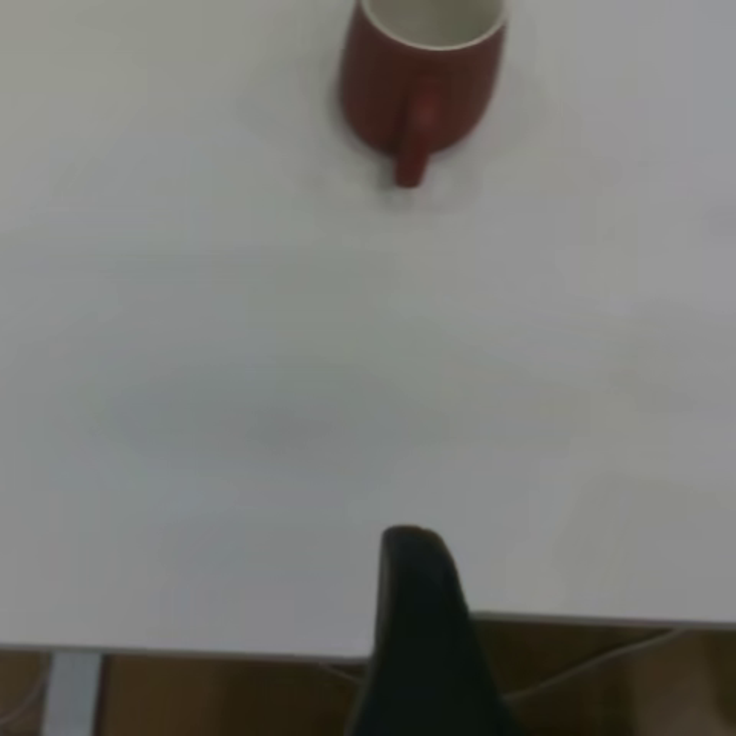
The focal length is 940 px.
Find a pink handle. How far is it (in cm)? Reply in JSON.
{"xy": [420, 123], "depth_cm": 50.0}
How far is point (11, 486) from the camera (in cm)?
45.9
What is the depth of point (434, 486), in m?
0.454
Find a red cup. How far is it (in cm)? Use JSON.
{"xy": [420, 62], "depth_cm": 48.4}
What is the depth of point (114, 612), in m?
0.433
